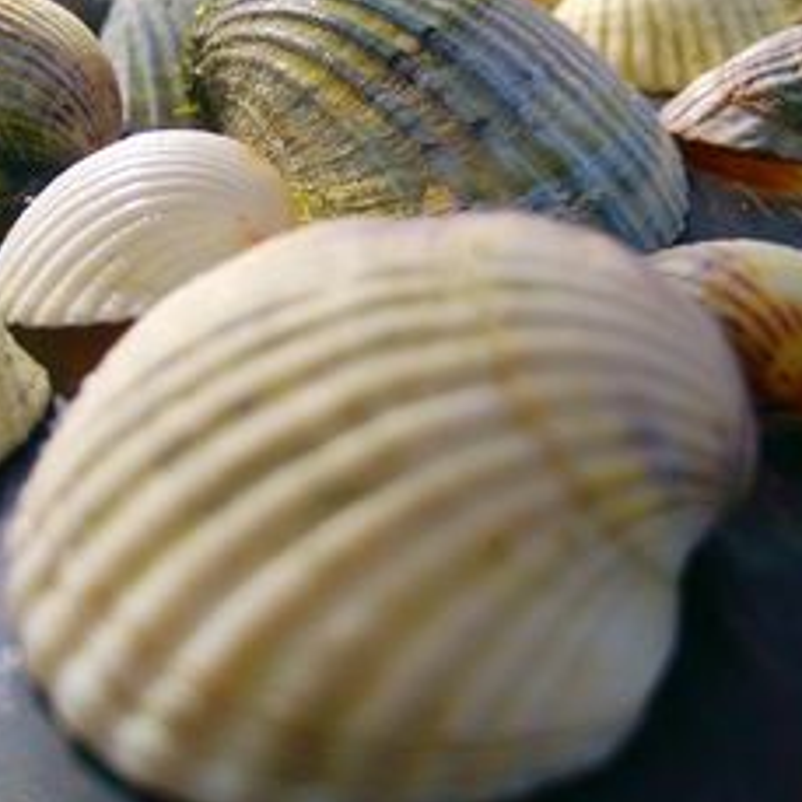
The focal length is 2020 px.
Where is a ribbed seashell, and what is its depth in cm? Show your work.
Location: (379, 516)
Edge pixels: (29, 670), (730, 362)
Size in pixels = √((730 - 29)² + (670 - 362)²) = 766 px
Actual size ≈ 2.9 cm
Distance from the camera = focal length · actual size / size in pixels = 2020 · 2.9 / 766 = 7.6 cm
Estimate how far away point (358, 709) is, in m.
0.07
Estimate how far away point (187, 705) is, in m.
0.07
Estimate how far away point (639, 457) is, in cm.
7.7
